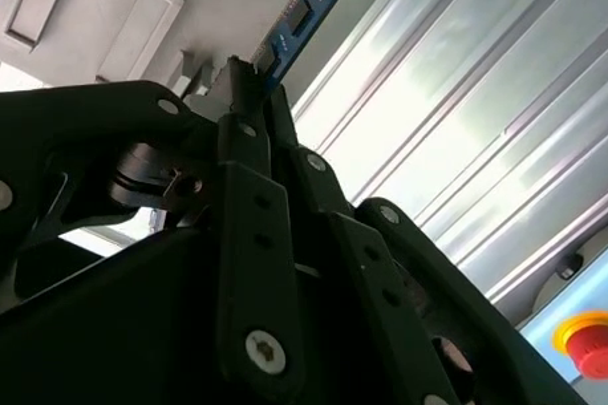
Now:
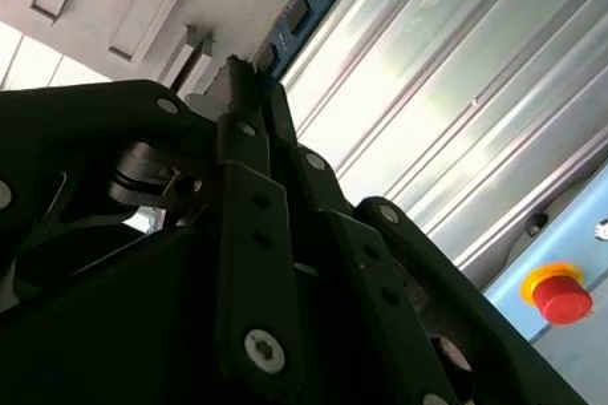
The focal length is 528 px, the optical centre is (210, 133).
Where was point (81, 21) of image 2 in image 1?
[64, 47]
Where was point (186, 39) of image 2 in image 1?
[183, 67]
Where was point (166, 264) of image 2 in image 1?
on the gripper
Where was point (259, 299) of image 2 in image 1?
on the gripper
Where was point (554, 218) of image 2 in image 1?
[591, 261]
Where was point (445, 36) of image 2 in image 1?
[473, 62]
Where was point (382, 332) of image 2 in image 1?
on the gripper
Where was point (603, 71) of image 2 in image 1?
out of view
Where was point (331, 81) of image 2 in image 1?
[344, 111]
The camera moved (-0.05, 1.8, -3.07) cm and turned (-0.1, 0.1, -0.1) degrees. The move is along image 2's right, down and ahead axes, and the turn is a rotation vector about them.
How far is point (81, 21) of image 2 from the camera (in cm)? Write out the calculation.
Match in image 1: (64, 47)
Lens distortion: small
With the camera's turn undone = (64, 47) rotated by (0.1, -0.1, 0.1) degrees = (63, 46)
Parallax in y = 46 − 21 = 25 px
Pixels from centre = 46 − 133 = -87 px
Depth = (focal length × move down − pixels from centre × move ahead) / parallax = (528 × 1.8 − (-87) × (-3.07)) / 25 = (950.4 − 267.09) / 25 = 683.31 / 25 = 27.3 cm
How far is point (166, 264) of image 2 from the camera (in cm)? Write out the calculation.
Match in image 1: it moves with the camera, so can't triangulate
Depth ≈ 8.1 cm
